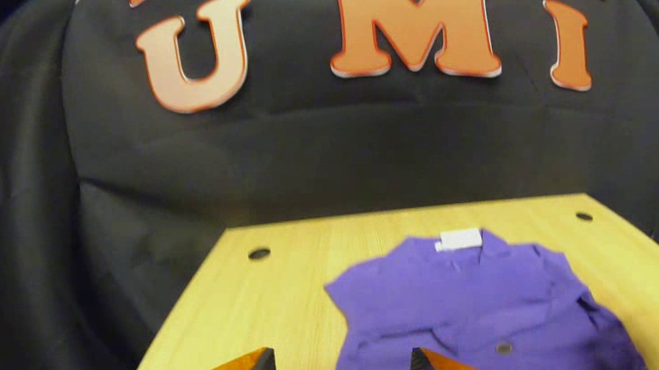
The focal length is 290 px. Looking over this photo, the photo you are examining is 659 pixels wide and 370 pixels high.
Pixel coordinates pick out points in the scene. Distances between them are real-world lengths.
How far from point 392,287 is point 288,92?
50.2 centimetres

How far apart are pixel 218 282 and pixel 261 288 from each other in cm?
12.0

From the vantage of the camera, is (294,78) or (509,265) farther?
(294,78)

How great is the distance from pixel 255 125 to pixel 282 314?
46.5 cm

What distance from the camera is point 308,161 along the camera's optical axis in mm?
688

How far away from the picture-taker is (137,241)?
2.493ft

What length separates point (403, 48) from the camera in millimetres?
536

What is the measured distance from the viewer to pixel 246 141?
2.185 feet

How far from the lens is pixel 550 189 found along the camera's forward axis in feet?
2.256

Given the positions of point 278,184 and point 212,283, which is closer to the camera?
point 212,283

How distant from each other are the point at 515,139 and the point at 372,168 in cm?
38.3

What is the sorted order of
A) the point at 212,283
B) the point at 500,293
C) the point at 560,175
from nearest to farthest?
the point at 500,293 < the point at 212,283 < the point at 560,175

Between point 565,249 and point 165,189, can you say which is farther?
point 165,189

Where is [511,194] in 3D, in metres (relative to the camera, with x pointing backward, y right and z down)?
(-0.707, 0.515, 0.008)

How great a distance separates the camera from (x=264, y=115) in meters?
0.635

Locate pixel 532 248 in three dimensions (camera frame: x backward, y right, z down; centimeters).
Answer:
(-49.5, 43.5, 13.4)

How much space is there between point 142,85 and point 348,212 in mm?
697

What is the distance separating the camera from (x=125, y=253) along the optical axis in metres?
0.739

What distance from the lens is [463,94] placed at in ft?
1.881

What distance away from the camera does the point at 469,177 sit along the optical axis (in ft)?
2.262

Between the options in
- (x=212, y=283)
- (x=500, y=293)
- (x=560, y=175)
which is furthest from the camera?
(x=560, y=175)

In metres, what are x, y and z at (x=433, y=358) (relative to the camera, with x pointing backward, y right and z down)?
(-0.108, 0.051, 0.093)

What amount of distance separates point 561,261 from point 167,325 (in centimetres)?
79.5
